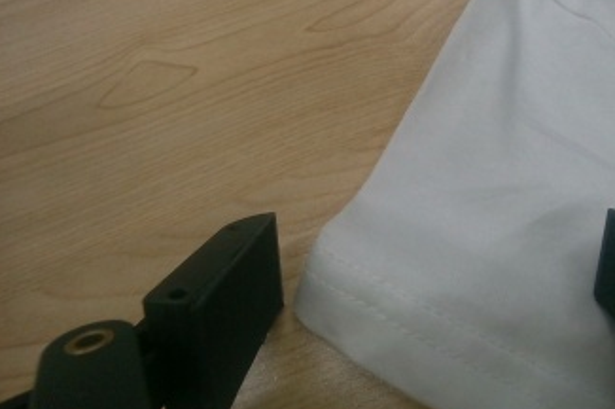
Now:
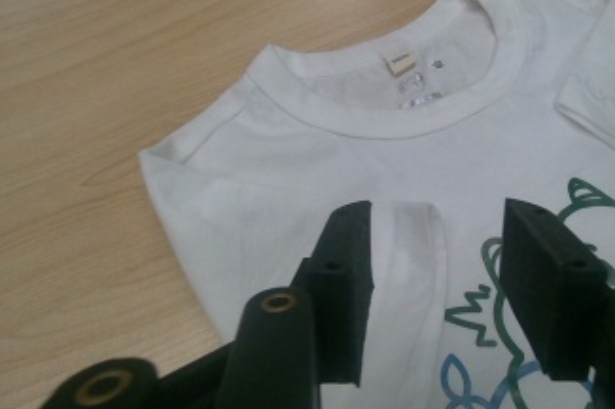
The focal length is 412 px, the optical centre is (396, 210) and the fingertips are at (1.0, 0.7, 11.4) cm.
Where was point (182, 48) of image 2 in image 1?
out of view
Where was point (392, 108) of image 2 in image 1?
out of view
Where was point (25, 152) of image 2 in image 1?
out of view
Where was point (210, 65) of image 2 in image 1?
out of view
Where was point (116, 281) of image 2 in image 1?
[360, 144]
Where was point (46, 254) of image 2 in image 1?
[271, 107]
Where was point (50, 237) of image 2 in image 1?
[274, 87]
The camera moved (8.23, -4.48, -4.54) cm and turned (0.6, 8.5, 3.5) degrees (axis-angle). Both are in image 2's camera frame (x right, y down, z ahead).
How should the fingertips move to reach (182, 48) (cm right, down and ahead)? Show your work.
Same point in image 1: out of view, so can't triangulate
Estimated depth ≈ 20.8 cm
Right of the camera ≈ -10.9 cm
Down from the camera ≈ -8.3 cm
Offset = (right, down, depth) - fingertips = (-10.9, -8.3, 20.8) - (1.0, 0.7, 11.4) = (-11.9, -9.0, 9.4) cm
Between the fingers? no
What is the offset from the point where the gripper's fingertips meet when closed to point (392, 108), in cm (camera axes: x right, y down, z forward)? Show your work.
Same point in image 1: out of view, so can't triangulate
Estimated depth ≈ 20.7 cm
Right of the camera = (x - centre x) * depth / focal length = (392 - 396) * 20.7 / 412 = -0.2 cm
Down from the camera = (y - centre y) * depth / focal length = (108 - 210) * 20.7 / 412 = -5.1 cm
Offset = (right, down, depth) - fingertips = (-0.2, -5.1, 20.7) - (1.0, 0.7, 11.4) = (-1.2, -5.8, 9.3) cm
Between the fingers? no
